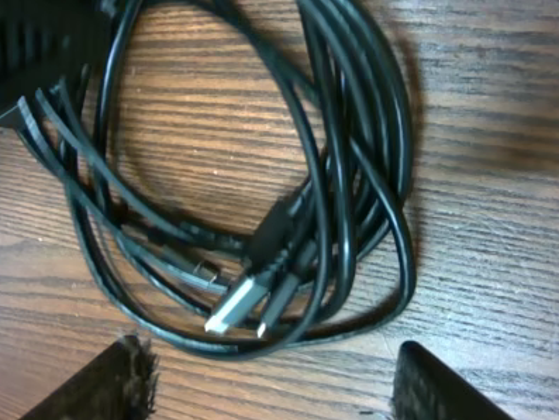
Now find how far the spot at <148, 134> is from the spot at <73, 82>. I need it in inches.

1.2 inches

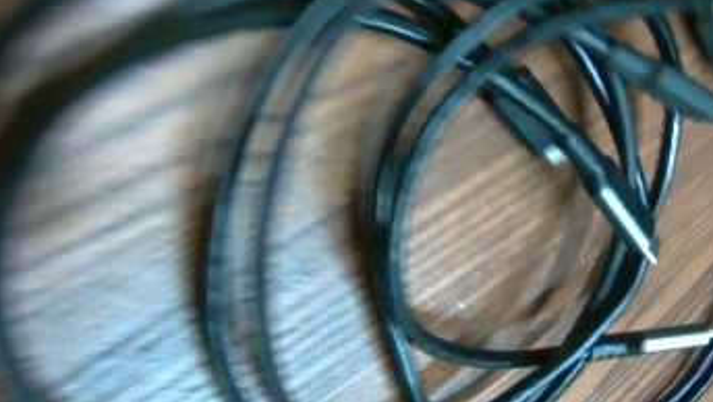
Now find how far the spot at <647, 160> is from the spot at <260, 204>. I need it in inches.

4.5 inches

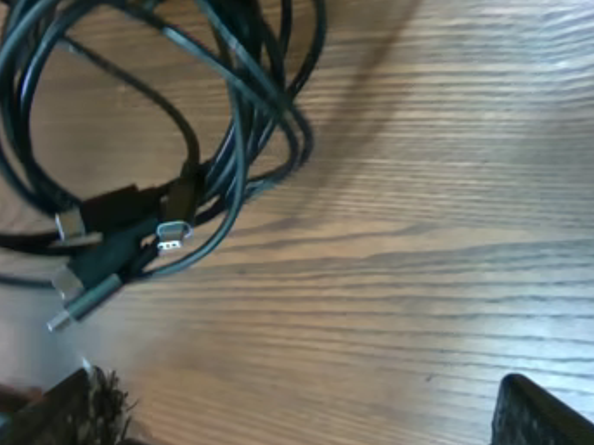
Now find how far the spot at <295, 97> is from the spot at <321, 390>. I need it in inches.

6.9 inches

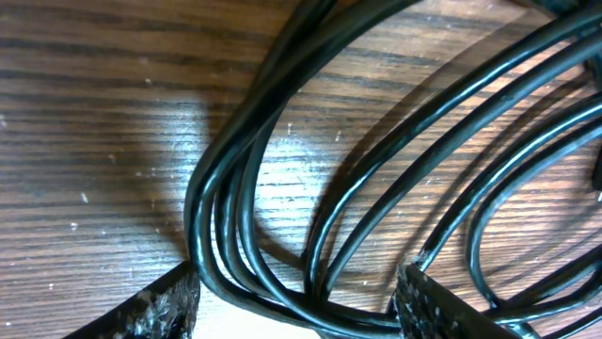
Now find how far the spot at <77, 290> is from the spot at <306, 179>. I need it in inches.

3.2 inches

